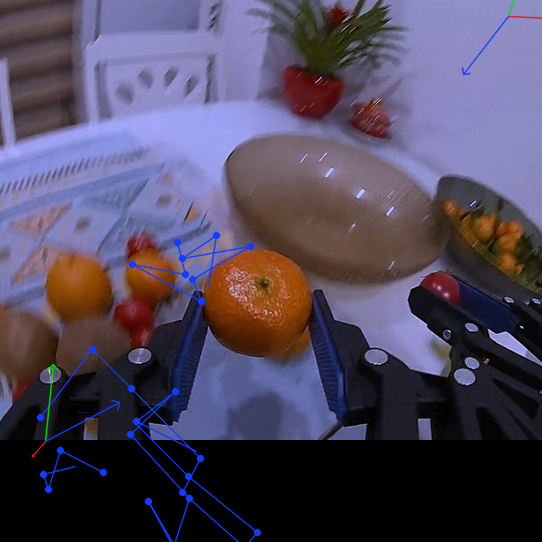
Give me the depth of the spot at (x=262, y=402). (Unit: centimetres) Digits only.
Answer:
19.1
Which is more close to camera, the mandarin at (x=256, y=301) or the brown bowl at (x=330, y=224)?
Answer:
mandarin
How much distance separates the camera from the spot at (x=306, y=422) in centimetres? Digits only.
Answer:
18.3
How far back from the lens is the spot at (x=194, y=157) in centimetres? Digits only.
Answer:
46.2
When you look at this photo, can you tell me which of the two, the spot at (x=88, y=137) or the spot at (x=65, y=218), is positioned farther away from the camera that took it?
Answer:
spot at (x=88, y=137)
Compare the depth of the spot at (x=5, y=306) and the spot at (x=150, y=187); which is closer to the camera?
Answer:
spot at (x=5, y=306)
